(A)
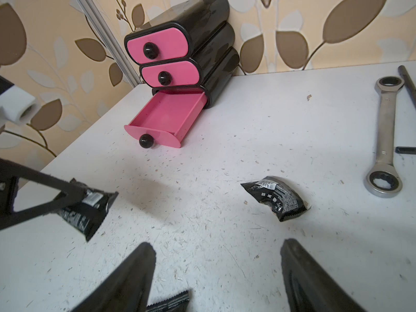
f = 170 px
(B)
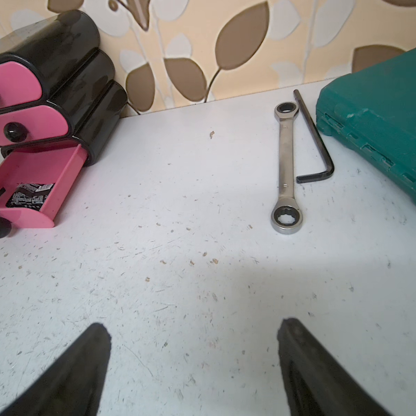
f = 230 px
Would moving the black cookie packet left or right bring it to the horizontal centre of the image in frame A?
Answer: left
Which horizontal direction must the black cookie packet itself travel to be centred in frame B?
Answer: right
